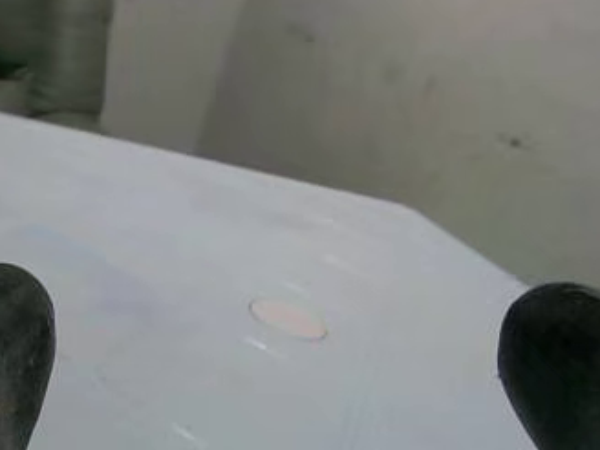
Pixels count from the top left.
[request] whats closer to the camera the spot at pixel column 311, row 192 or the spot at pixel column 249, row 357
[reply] the spot at pixel column 249, row 357
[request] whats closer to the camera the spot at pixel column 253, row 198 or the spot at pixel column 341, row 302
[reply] the spot at pixel column 341, row 302
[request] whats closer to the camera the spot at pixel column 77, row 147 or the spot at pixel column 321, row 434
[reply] the spot at pixel column 321, row 434
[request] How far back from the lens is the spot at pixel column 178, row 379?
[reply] 35.4 centimeters
